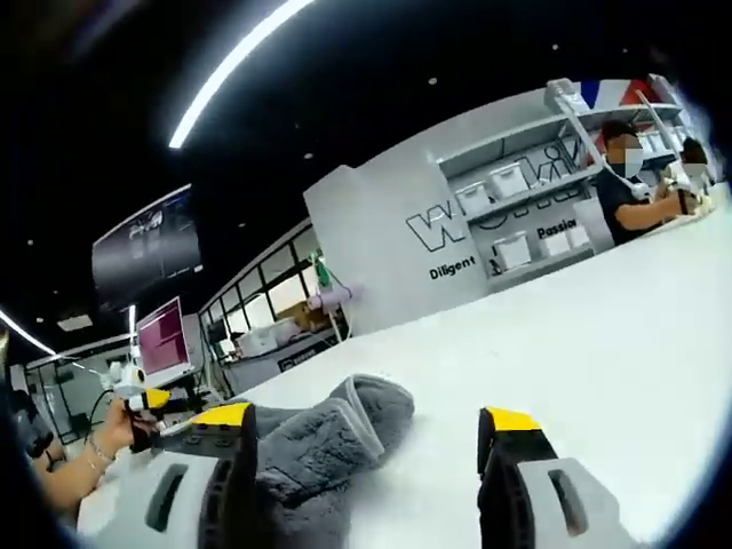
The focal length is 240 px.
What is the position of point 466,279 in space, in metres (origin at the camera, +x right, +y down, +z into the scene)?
(1.061, -0.165, 2.476)

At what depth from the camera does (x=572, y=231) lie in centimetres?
144.2

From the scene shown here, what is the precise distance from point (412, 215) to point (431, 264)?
60.6 cm

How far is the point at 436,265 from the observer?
8.520ft

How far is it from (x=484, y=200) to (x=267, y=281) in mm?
3972

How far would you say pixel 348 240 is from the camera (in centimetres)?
294.5

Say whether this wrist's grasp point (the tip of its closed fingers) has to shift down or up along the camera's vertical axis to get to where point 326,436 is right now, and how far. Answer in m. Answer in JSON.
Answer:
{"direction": "down", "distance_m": 0.044}

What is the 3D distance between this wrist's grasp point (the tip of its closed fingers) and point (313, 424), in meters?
0.077

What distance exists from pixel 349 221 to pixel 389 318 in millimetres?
1295

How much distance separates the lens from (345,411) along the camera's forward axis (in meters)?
0.163

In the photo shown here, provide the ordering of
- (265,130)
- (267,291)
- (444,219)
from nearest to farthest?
(265,130)
(444,219)
(267,291)

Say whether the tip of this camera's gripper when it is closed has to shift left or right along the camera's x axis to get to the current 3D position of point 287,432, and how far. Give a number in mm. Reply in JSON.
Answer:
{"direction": "left", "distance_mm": 77}

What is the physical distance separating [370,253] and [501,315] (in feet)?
7.996

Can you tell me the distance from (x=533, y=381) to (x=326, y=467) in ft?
0.707

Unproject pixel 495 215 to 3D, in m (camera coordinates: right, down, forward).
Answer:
(1.344, -0.837, 2.202)

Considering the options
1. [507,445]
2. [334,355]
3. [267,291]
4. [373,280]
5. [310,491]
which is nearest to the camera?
[507,445]

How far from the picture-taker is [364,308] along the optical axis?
9.776ft

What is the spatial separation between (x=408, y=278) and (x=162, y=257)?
2431mm

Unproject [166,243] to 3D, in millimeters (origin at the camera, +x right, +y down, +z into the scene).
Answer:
(-729, -187, 632)

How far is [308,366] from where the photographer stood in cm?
81.0

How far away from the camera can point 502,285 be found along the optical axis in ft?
7.193

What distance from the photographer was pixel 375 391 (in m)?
0.227

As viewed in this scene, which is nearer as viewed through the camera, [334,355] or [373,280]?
[334,355]

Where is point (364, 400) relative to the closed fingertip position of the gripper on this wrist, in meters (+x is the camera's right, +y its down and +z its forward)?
(-0.015, 0.047, 0.090)

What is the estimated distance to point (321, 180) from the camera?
2.969 metres

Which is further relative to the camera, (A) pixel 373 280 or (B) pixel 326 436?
(A) pixel 373 280

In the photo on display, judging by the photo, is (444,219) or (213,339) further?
(213,339)
